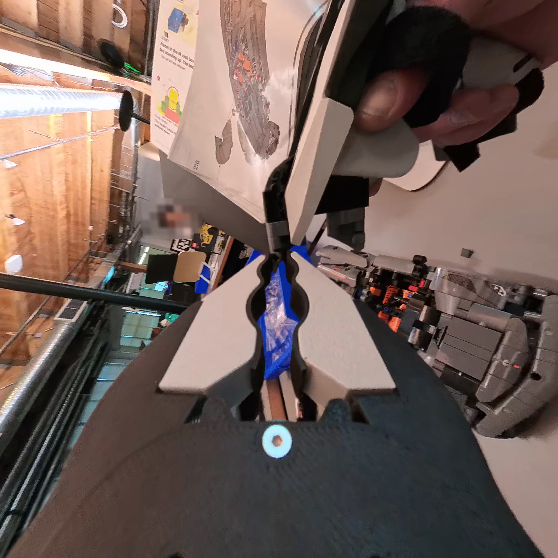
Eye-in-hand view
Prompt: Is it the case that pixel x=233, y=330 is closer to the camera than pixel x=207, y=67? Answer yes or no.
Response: Yes

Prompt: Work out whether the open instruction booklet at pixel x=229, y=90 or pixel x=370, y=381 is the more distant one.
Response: The open instruction booklet at pixel x=229, y=90

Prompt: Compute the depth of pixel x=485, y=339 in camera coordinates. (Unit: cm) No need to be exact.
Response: About 18 cm

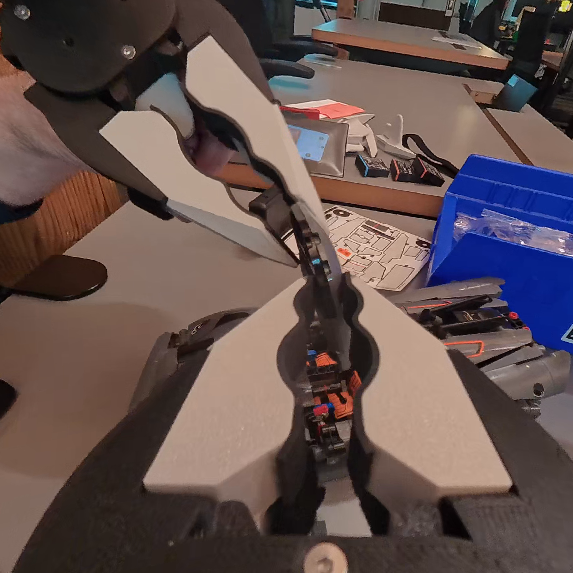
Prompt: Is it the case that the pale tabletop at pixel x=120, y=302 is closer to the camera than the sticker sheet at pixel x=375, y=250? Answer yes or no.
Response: Yes

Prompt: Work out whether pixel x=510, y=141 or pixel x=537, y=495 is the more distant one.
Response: Pixel x=510, y=141

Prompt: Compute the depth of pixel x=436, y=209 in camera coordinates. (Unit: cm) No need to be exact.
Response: About 51 cm

